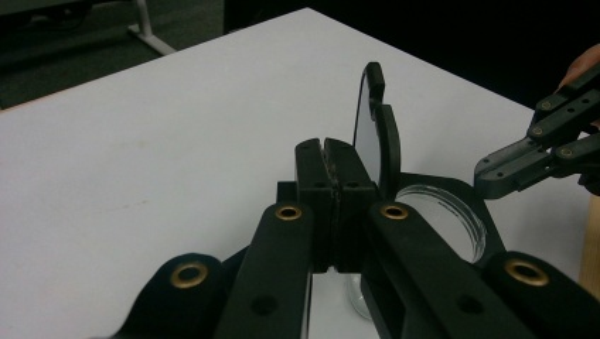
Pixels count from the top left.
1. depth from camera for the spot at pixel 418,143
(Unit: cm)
36.5
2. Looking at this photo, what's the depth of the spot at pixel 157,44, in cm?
166.6
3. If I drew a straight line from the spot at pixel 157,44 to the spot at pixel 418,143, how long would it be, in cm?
172.1
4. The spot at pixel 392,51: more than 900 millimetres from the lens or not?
No
